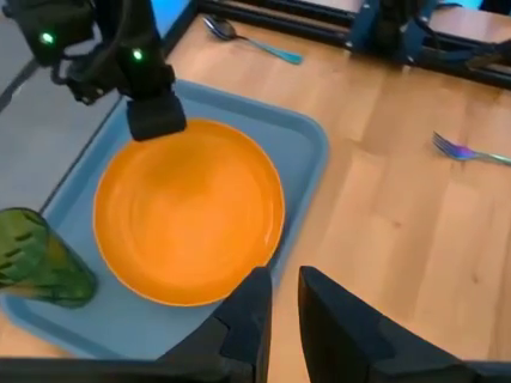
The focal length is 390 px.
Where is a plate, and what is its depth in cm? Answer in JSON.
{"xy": [189, 199], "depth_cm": 56.6}
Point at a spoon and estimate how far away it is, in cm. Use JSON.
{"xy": [221, 29], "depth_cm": 73.2}
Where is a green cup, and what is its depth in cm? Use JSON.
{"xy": [0, 256], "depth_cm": 43.7}
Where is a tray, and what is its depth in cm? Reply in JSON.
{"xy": [123, 327], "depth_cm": 50.9}
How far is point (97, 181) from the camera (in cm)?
60.8
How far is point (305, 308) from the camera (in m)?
0.09
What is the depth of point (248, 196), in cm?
55.7
